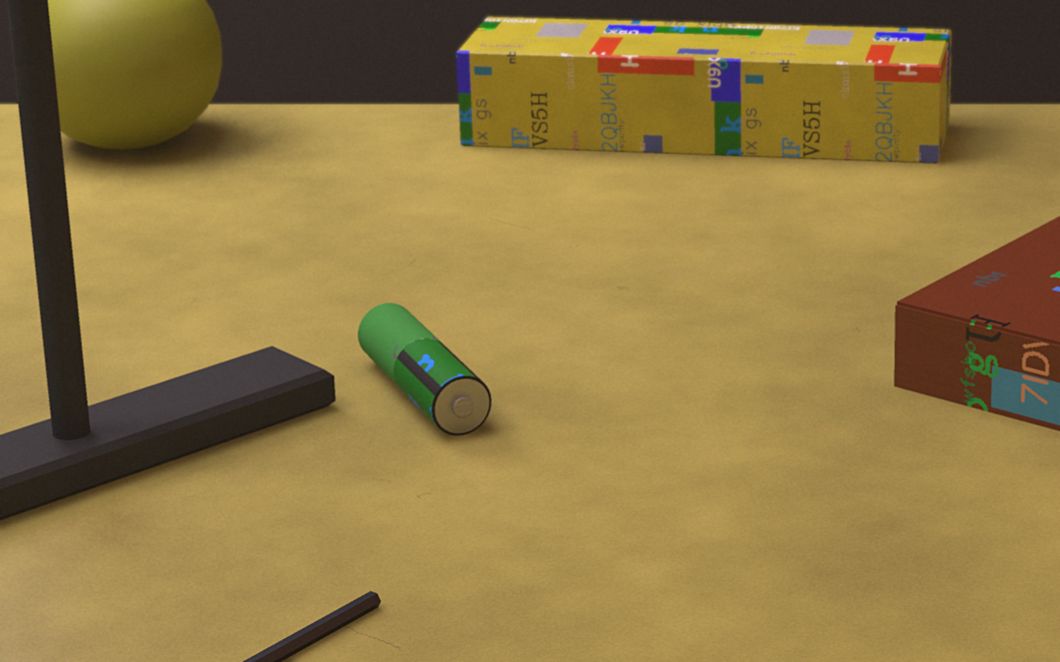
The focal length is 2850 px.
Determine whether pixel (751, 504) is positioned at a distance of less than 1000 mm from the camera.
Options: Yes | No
Yes
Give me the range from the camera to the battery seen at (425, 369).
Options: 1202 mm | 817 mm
817 mm
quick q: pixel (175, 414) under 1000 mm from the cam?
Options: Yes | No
Yes
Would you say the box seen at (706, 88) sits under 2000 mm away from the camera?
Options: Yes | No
Yes
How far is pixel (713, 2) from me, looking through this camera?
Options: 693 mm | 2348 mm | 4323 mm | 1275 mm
1275 mm
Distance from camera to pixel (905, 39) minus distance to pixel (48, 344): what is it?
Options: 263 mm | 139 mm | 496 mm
263 mm
